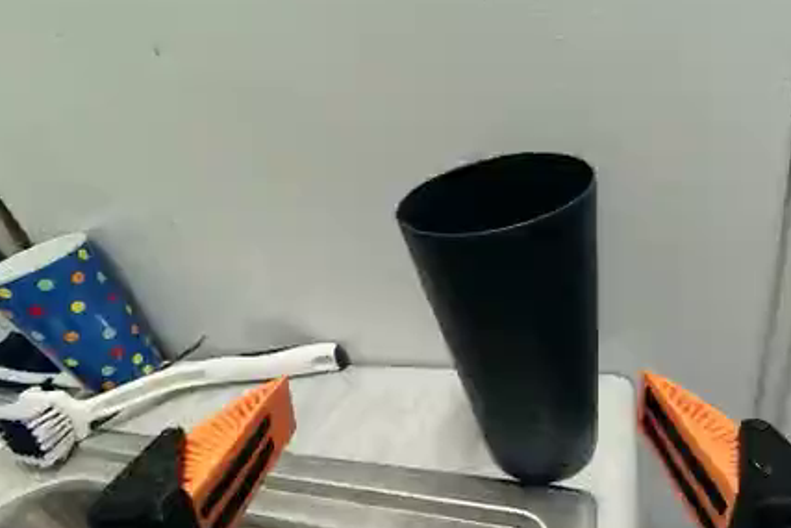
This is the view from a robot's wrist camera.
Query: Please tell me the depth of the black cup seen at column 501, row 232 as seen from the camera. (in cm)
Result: 15.8
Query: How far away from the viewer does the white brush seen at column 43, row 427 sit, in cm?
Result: 34.1
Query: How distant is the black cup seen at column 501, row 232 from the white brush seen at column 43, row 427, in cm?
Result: 40.8
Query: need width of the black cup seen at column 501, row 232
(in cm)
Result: 7.1
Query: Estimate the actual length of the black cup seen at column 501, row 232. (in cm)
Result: 17.0
